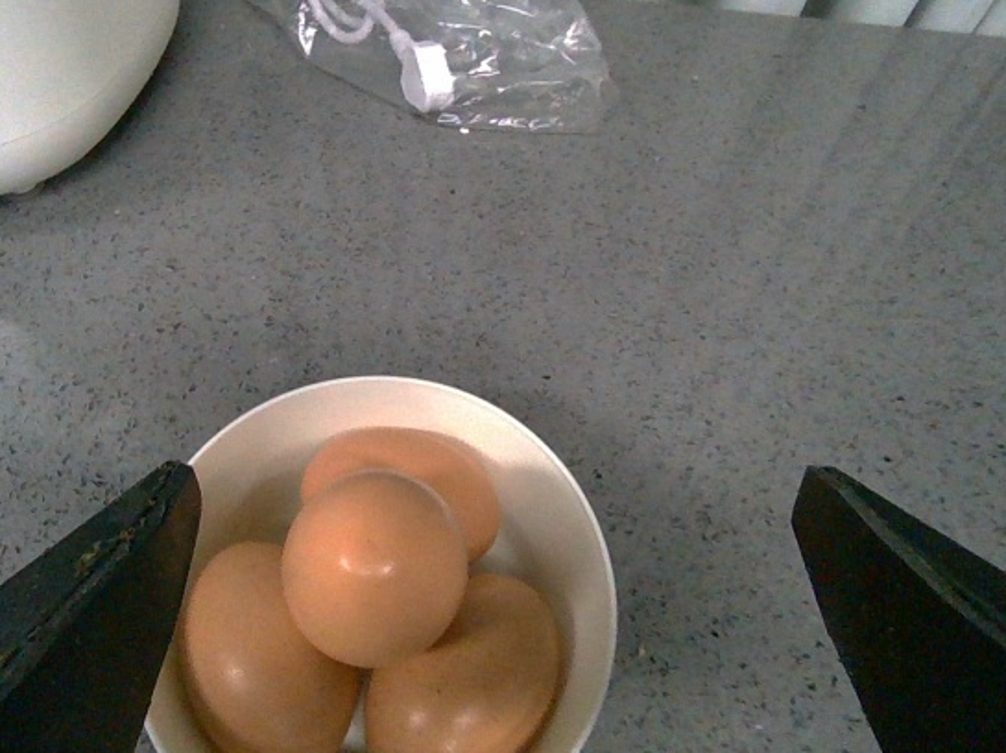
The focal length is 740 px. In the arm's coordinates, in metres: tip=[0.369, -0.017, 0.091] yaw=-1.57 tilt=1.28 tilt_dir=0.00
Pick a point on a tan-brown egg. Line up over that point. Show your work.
Tan-brown egg: at (475, 694)
Where the gripper would land: (449, 692)
Gap right in the image ≈ 0.006 m
Gap up in the image ≈ 0.000 m
Image right, in the arm's axes = (cos(yaw), sin(yaw)) = (cos(-1.57), sin(-1.57)) = (0.001, -1.000)
Image up, in the arm's axes = (-sin(yaw), cos(yaw)) = (1.000, 0.001)
Move = gap right × image right + gap up × image up = 0.006 × (0.001, -1.000) + 0.000 × (1.000, 0.001) = (0.000, -0.006) m
Goal = tip + move = (0.369, -0.017) + (0.000, -0.006) = (0.369, -0.023) m
Length of the move = √(0.000² + (-0.006)²) = 0.006 m
Lined up before moving (within 0.02 m)? 0.006 < 0.02, so yes
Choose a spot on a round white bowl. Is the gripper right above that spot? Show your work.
Round white bowl: at (250, 467)
Where the gripper would land: (449, 692)
Gap right in the image ≈ -0.056 m
Gap up in the image ≈ 0.059 m
Image right, in the arm's axes = (cos(yaw), sin(yaw)) = (cos(-1.57), sin(-1.57)) = (0.001, -1.000)
Image up, in the arm's axes = (-sin(yaw), cos(yaw)) = (1.000, 0.001)
Move = gap right × image right + gap up × image up = -0.056 × (0.001, -1.000) + 0.059 × (1.000, 0.001) = (0.059, 0.056) m
Goal = tip + move = (0.369, -0.017) + (0.059, 0.056) = (0.428, 0.039) m
Length of the move = √(0.059² + 0.056²) = 0.081 m
Lined up (within 0.02 m)? 0.081 ≥ 0.02, so no
